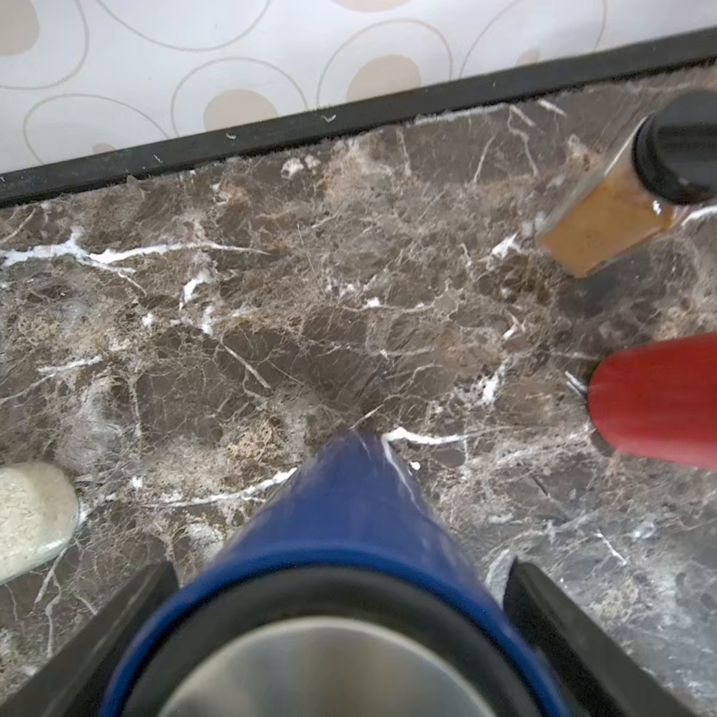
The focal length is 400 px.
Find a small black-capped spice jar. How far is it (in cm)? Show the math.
Pixel: (684, 155)
Opposite edges: (619, 144), (676, 223)
Apparent span = √((676 − 619)² + (223 − 144)²) = 97 px
Actual span ≈ 4.3 cm
Depth = focal length × actual span / apparent span = 400 × 4.3 / 97 = 17.7 cm
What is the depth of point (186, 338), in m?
0.282
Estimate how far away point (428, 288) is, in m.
0.275
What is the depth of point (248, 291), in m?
0.282
